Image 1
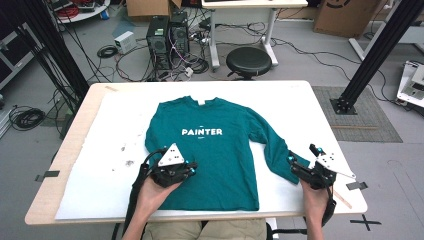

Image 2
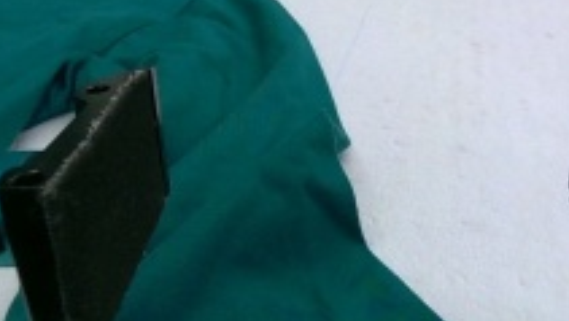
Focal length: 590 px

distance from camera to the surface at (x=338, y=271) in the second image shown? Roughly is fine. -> Roughly 7 in.
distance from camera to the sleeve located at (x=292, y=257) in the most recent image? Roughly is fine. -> Roughly 7 in.
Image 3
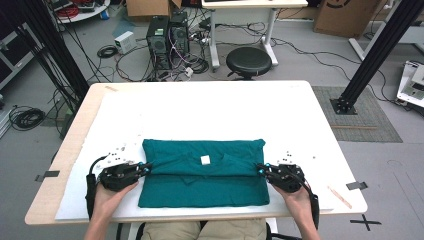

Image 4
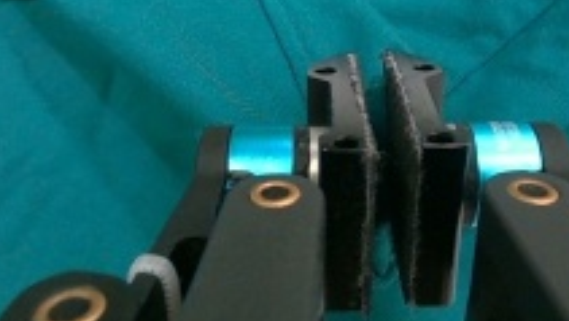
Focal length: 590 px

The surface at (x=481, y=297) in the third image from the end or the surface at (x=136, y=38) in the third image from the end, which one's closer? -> The surface at (x=481, y=297) in the third image from the end.
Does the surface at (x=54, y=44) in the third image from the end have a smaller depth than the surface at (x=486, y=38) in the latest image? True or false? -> False.
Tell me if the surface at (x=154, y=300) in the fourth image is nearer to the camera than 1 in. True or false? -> False.
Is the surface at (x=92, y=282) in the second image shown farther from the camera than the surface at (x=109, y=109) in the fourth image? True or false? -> False.
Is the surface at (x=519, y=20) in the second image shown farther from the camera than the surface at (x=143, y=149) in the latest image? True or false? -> True.
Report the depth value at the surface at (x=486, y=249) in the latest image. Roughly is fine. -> Roughly 3 in.
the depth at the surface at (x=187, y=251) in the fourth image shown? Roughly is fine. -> Roughly 3 in.
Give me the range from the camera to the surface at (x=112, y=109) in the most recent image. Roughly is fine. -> Roughly 7 in.
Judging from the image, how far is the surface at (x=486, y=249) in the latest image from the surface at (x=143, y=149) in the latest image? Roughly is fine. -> Roughly 4 in.
